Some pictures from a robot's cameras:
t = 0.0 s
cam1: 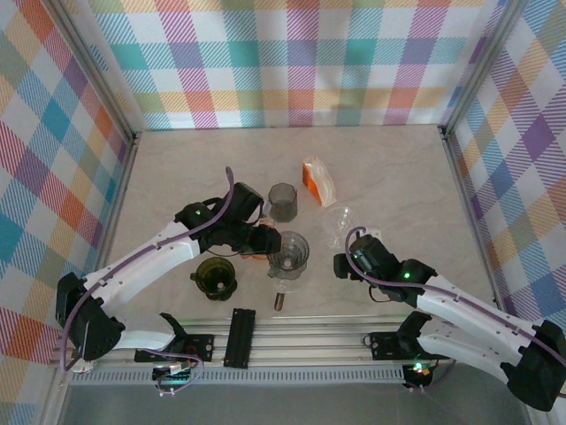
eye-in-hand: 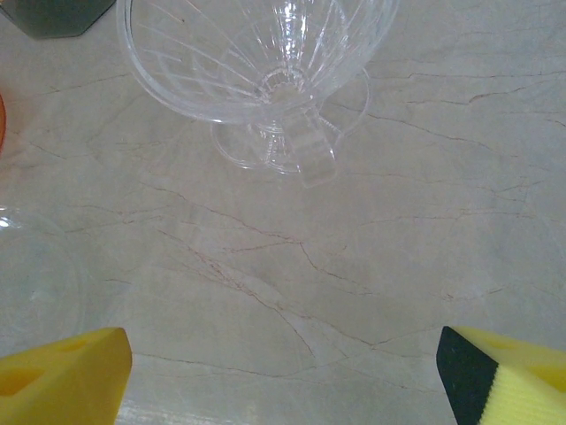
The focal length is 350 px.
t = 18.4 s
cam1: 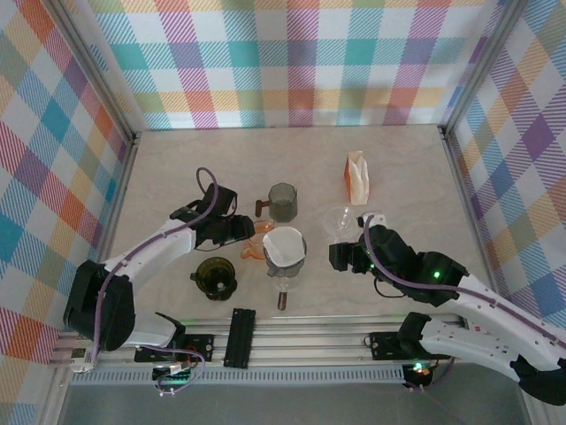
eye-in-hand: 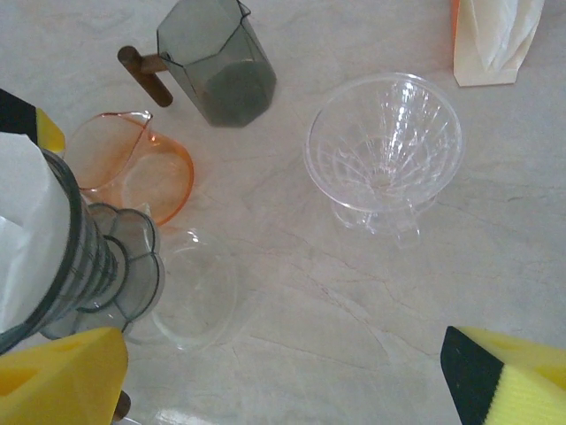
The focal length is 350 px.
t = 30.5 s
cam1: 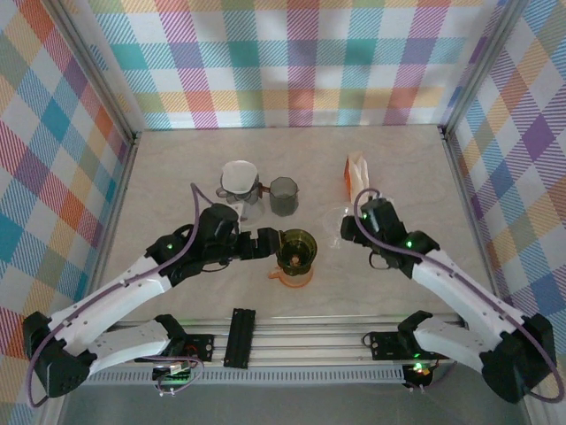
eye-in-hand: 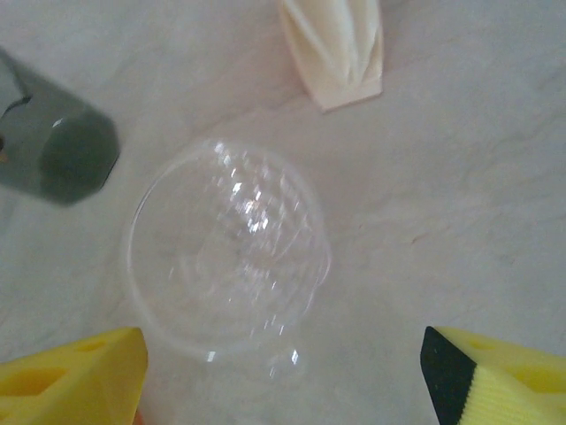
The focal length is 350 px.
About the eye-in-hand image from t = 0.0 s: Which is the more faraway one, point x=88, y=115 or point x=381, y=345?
point x=88, y=115
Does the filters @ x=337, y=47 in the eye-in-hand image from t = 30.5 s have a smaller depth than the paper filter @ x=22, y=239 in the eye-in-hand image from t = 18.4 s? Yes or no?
no
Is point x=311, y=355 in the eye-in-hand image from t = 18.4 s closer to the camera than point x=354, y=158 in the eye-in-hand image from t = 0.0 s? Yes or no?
no
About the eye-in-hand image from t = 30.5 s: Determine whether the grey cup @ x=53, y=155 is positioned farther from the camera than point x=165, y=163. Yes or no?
no
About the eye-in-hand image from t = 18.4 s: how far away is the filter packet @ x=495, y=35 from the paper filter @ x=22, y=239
353 mm
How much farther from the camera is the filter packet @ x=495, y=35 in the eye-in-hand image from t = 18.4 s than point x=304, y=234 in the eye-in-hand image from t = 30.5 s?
49 mm
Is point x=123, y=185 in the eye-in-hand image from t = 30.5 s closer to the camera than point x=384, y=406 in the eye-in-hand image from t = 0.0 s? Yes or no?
no
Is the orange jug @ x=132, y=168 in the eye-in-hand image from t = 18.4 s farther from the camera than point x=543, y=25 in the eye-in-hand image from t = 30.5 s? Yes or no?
yes
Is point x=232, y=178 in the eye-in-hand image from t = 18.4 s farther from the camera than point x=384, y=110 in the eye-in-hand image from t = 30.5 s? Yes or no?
yes
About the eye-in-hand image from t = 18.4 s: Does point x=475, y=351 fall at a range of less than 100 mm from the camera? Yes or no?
yes
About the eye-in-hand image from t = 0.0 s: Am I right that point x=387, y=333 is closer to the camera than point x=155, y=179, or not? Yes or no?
yes
